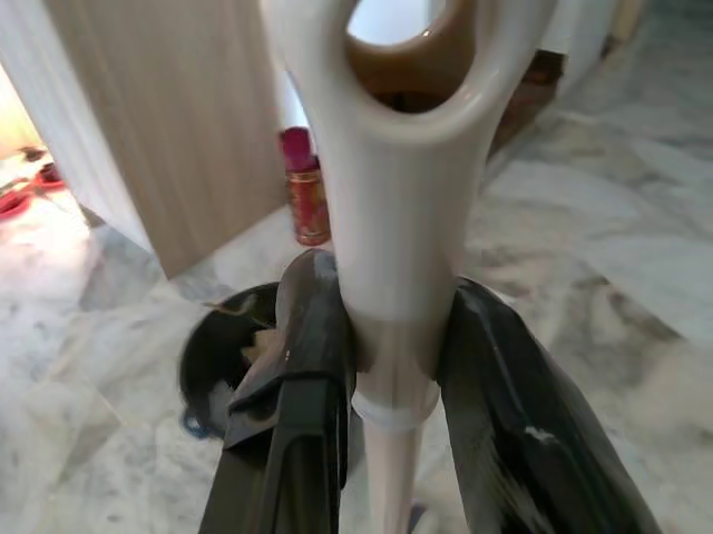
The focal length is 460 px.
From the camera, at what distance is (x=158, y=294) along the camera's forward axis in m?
1.145

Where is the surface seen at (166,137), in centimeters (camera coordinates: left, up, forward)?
(42.4, 28.1, 100.7)

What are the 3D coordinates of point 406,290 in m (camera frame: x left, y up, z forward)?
(-0.008, -0.004, 0.074)

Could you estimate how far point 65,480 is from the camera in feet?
2.707

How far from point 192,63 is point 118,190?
0.324m

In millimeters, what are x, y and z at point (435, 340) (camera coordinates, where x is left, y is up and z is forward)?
(-14, -14, 87)

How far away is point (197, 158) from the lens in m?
1.095

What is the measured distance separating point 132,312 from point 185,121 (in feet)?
1.543

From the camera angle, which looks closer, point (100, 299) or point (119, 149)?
point (119, 149)

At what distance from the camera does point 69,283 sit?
1.190 meters

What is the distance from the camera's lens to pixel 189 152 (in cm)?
107.0

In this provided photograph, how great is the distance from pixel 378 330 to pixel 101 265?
4.437 feet

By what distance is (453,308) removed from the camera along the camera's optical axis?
0.086 metres

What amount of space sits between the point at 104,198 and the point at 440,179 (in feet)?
4.121

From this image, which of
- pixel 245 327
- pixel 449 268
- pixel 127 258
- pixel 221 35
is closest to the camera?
pixel 449 268

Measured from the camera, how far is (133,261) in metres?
1.244

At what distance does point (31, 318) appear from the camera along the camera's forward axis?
3.618ft

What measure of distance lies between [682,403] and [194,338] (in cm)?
91.8

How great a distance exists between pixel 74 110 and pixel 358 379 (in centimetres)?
105.9

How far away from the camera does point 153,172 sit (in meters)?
1.015

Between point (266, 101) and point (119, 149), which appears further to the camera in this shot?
point (266, 101)

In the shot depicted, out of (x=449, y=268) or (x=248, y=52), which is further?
(x=248, y=52)

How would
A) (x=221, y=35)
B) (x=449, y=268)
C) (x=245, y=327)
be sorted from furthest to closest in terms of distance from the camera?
1. (x=221, y=35)
2. (x=245, y=327)
3. (x=449, y=268)
